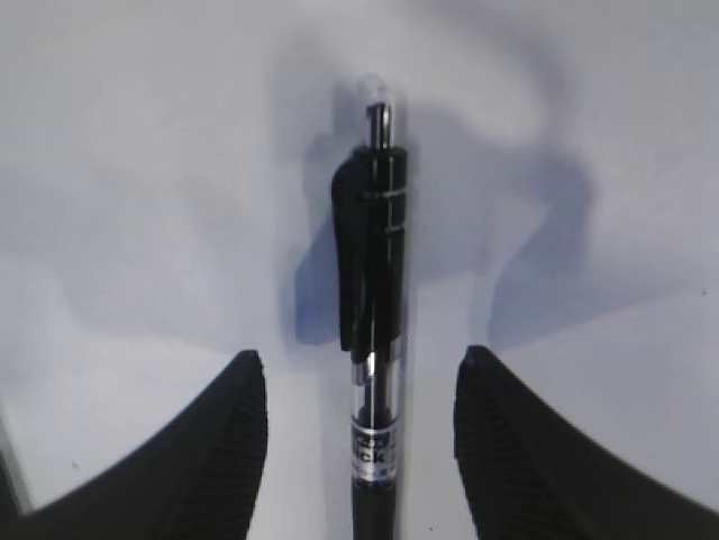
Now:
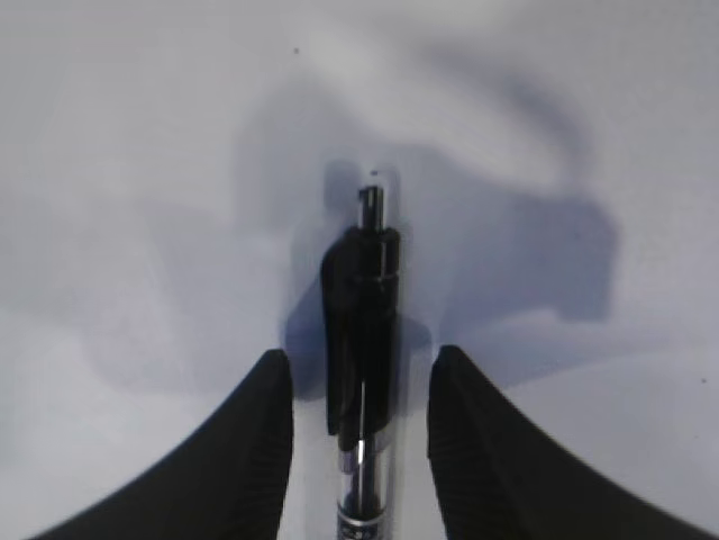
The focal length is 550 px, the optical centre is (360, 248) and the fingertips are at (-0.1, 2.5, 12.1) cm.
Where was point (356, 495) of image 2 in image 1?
[369, 406]
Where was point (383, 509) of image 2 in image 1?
[395, 419]
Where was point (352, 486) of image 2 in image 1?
[364, 397]
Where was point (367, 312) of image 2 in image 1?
[377, 227]
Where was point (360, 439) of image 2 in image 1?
[371, 352]
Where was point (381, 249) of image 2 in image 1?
[389, 165]
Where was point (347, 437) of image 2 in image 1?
[359, 351]
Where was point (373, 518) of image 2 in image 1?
[385, 427]
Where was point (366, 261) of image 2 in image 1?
[375, 178]
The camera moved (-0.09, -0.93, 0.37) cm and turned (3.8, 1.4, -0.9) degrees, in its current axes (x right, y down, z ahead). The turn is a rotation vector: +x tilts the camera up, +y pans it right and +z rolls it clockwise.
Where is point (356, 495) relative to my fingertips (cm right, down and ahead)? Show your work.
In image 1: (369, 406)
Lens distortion: small
With the camera's turn undone = (369, 406) rotated by (-3.8, -1.4, 0.9) degrees = (353, 446)
Disparity in y = 446 - 495 = -49 px
Pixels from centre = 446 - 248 = 198 px
Depth = (focal length * move down - pixels from centre * move ahead) / disparity = (550 * (-0.93) - 198 * 0.37) / (-49) = (-511.5 - 73.26) / (-49) = -584.76 / (-49) = 11.9 cm
Right of the camera = (x - centre x) * depth / focal length = (356 - 360) * 11.9 / 550 = -0.1 cm
Down from the camera = (y - centre y) * depth / focal length = (495 - 248) * 11.9 / 550 = 5.3 cm
Offset = (right, down, depth) - fingertips = (-0.1, 5.3, 11.9) - (-0.1, 2.5, 12.1) = (0.0, 2.8, -0.2) cm
Between the fingers? no
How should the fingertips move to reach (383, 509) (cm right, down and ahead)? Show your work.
In image 1: (395, 419)
Lens distortion: small
With the camera's turn undone = (395, 419) rotated by (-3.8, -1.4, 0.9) degrees = (379, 460)
Disparity in y = 460 - 509 = -49 px
Pixels from centre = 460 - 248 = 212 px
Depth = (focal length * move down - pixels from centre * move ahead) / disparity = (550 * (-0.93) - 212 * 0.37) / (-49) = (-511.5 - 78.44) / (-49) = -589.94 / (-49) = 12.0 cm
Right of the camera = (x - centre x) * depth / focal length = (383 - 360) * 12.0 / 550 = 0.5 cm
Down from the camera = (y - centre y) * depth / focal length = (509 - 248) * 12.0 / 550 = 5.7 cm
Offset = (right, down, depth) - fingertips = (0.5, 5.7, 12.0) - (-0.1, 2.5, 12.1) = (0.6, 3.2, -0.1) cm
Between the fingers? no
